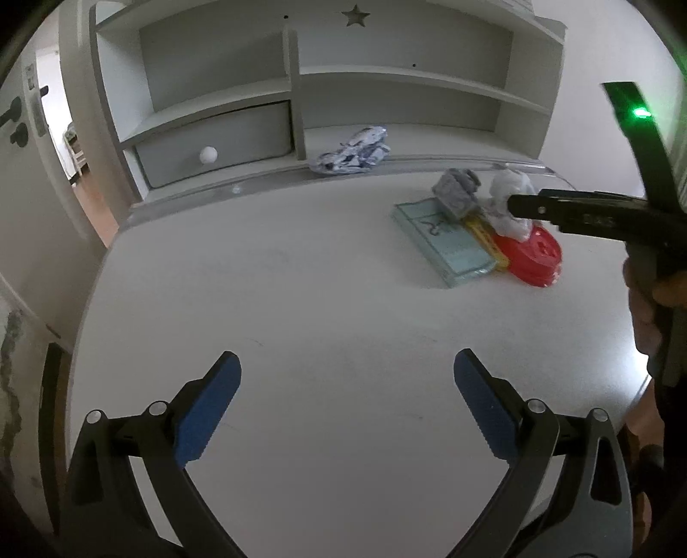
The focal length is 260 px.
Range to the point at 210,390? Seen from the camera, the point at 210,390 lies at a depth of 7.6 cm.
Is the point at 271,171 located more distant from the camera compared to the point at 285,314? yes
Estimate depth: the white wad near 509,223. The distance between the lens and the white wad near 509,223 is 19.5 cm.
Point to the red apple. The camera can't see the red apple from here.
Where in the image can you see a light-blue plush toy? I don't see the light-blue plush toy anywhere in the frame.
